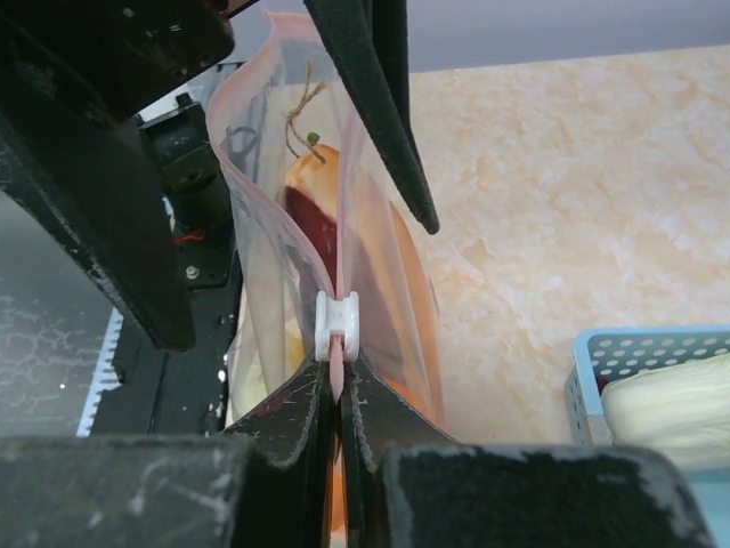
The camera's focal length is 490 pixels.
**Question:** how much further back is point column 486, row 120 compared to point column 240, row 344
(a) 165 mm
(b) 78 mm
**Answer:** a

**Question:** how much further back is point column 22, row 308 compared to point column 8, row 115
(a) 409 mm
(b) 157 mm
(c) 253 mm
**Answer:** a

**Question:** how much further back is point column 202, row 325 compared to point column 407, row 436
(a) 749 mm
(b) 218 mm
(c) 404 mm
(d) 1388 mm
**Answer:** c

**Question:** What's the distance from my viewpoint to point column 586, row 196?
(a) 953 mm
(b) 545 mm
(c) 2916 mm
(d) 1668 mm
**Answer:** b

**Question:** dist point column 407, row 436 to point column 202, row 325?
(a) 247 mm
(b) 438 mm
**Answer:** b

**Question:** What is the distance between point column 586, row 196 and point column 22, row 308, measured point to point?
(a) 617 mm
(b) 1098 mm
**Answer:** a

